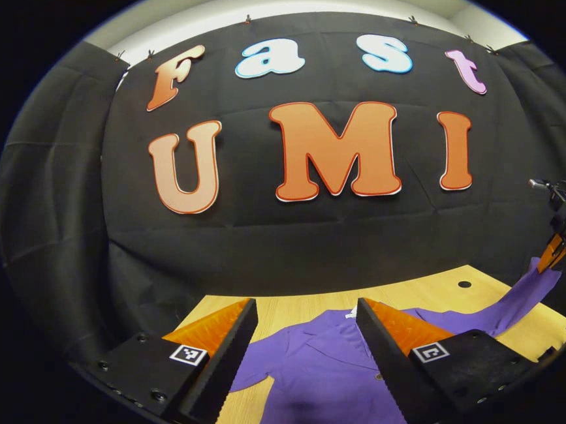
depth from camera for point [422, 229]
60.3 centimeters

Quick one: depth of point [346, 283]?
70.0 centimeters

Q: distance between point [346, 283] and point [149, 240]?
80.3 centimeters

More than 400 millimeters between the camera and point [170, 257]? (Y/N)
Y

